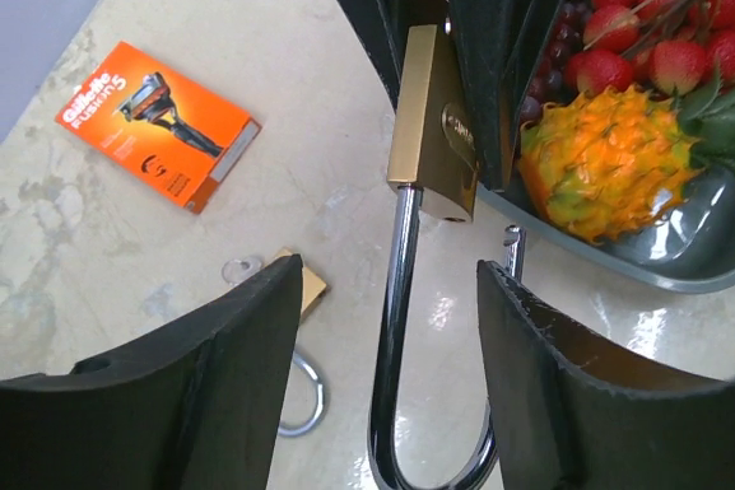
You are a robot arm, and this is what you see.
Q: Does a 2.3 inches opening suffice to grasp the orange razor box at (x=166, y=127) across its width? Answer yes or no.
A: no
Q: Compute the norm of the vector from the orange razor box at (x=166, y=127) to the grey tray at (x=717, y=237). Use inches. Roughly is fine. Reply in plain English.
A: They're about 18 inches apart.
